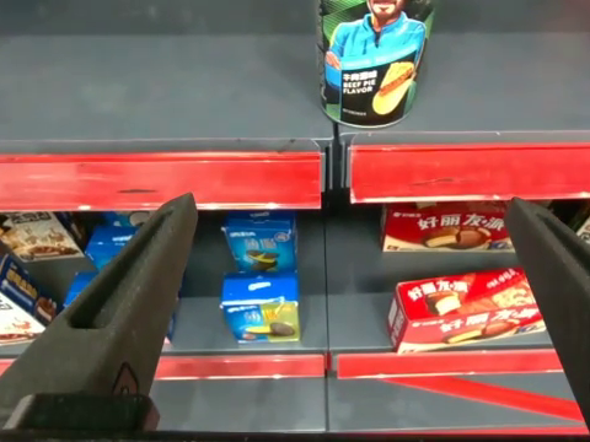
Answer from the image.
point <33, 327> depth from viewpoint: 57.5 centimeters
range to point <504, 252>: 66.1 centimeters
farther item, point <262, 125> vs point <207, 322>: point <207, 322>
